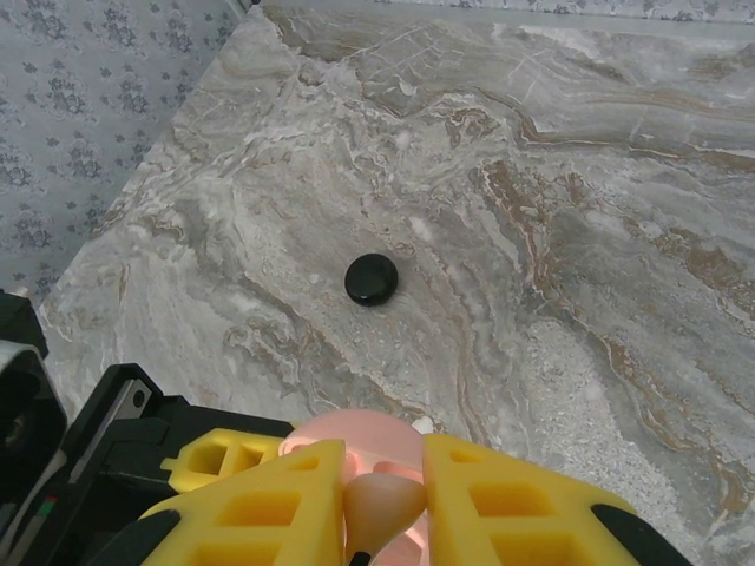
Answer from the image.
**Question:** Estimate the camera-relative 3D coordinates of the round black disc. Units: millimetres. Axes: x right, y down, z forward.
**Answer:** -7, -2, 404

